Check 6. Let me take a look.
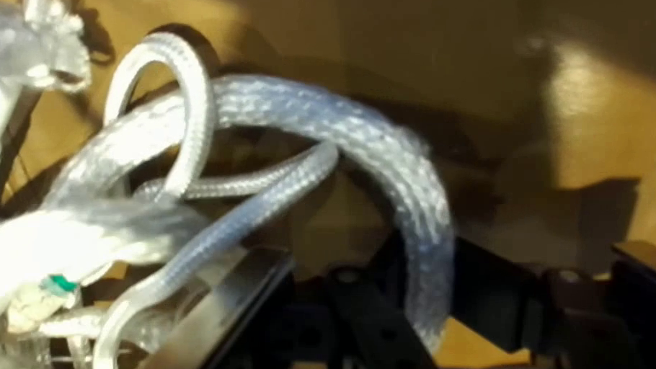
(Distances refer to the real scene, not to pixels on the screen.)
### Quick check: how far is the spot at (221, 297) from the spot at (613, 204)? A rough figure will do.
13 centimetres

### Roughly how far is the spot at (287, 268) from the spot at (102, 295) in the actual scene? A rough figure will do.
8 centimetres

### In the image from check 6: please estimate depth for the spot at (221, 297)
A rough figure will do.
12 centimetres

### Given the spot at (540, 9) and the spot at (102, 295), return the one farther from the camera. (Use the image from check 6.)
the spot at (102, 295)

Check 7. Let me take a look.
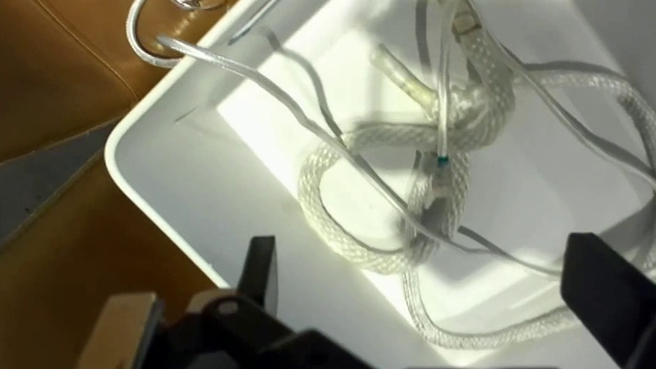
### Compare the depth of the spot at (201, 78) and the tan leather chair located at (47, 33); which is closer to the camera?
the spot at (201, 78)

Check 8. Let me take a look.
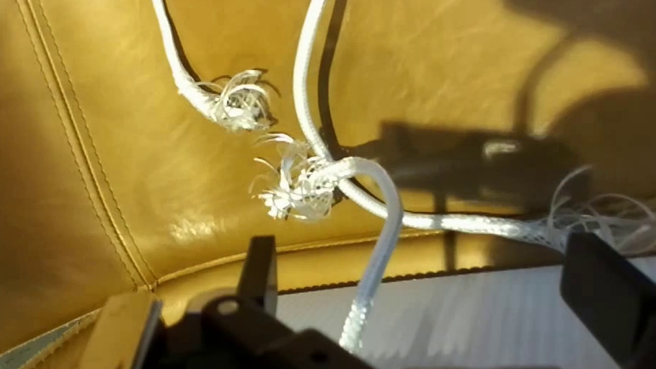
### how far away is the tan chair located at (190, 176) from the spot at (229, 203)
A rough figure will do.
3 centimetres

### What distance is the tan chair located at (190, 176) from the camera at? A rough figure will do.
33 centimetres

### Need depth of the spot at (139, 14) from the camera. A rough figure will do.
31 centimetres

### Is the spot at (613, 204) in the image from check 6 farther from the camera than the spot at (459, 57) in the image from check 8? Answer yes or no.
no

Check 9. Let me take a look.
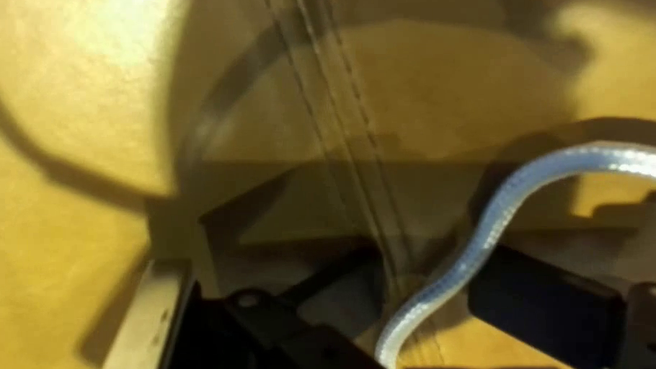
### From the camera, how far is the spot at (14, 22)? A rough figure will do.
11 centimetres

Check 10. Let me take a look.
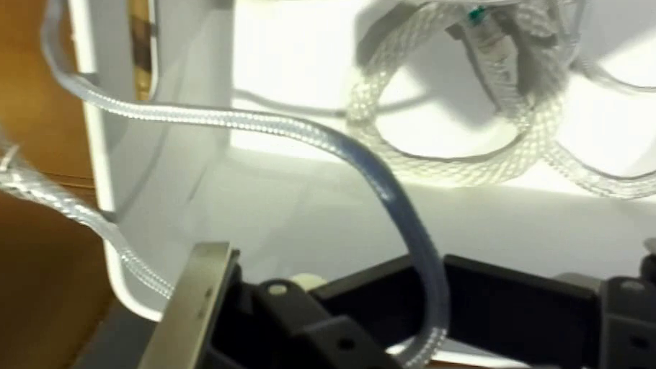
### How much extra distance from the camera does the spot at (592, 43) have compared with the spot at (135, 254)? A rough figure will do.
7 centimetres

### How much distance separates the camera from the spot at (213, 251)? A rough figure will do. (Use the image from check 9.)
14 centimetres

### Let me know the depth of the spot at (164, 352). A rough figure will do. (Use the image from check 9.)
10 centimetres

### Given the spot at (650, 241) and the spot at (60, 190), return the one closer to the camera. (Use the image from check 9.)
the spot at (60, 190)

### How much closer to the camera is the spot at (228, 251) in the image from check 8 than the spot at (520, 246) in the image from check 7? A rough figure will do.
13 centimetres

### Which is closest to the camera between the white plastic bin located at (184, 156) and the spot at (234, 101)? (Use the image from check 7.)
the white plastic bin located at (184, 156)

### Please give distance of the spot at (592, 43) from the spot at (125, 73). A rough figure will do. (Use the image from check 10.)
28 centimetres

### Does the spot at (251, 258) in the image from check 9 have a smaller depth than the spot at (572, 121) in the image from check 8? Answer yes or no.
yes

